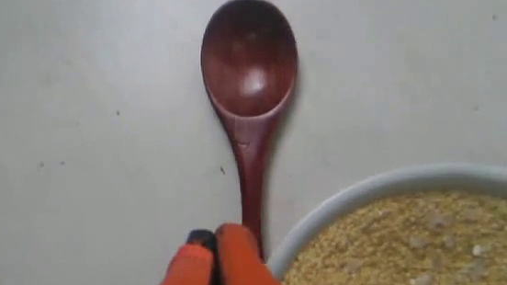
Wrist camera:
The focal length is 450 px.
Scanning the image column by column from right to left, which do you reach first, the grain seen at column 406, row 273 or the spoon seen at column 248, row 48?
the grain
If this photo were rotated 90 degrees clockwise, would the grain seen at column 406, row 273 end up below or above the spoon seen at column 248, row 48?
below
